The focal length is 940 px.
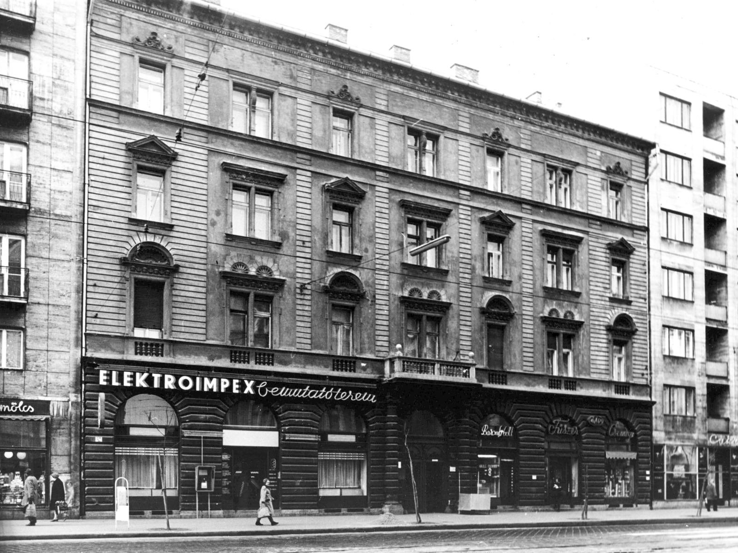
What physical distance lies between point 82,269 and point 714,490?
34.4 m

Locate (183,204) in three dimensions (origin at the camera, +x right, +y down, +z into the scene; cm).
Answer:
(-695, -269, 3538)

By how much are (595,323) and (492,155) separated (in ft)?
33.1

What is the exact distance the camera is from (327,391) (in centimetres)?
3766

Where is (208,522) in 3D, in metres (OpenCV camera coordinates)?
(-5.44, 8.34, 31.99)

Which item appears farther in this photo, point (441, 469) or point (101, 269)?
point (441, 469)

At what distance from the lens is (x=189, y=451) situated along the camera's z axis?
34.4 metres

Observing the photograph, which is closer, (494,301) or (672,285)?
(494,301)

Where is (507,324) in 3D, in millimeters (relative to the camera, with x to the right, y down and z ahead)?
(6450, 2243, 43905)

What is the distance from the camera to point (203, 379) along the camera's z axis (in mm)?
34689

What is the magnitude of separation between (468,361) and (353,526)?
37.5 ft

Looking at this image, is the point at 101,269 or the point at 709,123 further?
the point at 709,123

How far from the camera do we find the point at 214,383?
34876mm

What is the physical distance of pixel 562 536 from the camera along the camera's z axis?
97.2 ft

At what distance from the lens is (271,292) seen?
3700 centimetres

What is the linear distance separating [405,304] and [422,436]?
18.8ft

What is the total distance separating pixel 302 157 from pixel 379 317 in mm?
7387

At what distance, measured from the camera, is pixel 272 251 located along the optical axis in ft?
122

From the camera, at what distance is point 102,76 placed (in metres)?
33.9

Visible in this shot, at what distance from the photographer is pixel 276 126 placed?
3797 cm

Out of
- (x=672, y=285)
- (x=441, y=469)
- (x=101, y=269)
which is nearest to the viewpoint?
(x=101, y=269)

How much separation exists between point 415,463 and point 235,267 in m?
11.6

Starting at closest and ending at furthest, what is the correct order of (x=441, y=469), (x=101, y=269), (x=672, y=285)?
(x=101, y=269)
(x=441, y=469)
(x=672, y=285)
